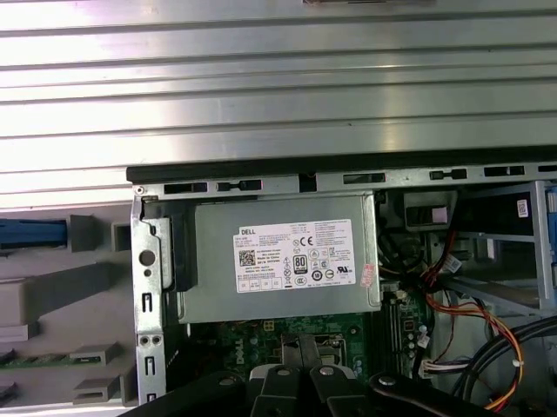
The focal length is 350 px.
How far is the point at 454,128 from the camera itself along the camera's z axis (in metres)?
0.39

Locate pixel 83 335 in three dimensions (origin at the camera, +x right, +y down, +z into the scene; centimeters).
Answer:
(-21.0, 13.2, 36.5)

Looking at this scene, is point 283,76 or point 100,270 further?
point 283,76

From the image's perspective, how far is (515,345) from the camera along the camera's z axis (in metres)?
0.28

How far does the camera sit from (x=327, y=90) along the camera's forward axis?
38.9cm

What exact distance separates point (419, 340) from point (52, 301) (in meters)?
0.34

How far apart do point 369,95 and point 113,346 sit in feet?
1.28

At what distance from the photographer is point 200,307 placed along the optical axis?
0.22 m

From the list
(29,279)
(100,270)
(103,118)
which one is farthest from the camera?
(103,118)

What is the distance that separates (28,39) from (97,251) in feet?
0.82

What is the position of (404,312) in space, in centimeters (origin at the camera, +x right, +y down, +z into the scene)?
(13.2, 10.5, 36.1)

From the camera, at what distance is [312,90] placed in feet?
1.27

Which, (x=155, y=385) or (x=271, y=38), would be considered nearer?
(x=155, y=385)

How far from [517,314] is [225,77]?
16.75 inches

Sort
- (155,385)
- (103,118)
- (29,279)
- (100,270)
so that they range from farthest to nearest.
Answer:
(103,118) > (100,270) > (29,279) > (155,385)

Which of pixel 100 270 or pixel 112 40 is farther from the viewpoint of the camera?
pixel 112 40

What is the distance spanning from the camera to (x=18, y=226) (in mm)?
273

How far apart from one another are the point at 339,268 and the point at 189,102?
26.7 centimetres

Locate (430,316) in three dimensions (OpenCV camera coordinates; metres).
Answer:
(0.159, 0.109, 0.358)

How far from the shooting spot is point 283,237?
223mm

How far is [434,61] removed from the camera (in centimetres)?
39.3

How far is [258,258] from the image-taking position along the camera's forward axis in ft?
0.73

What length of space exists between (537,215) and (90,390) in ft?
1.37
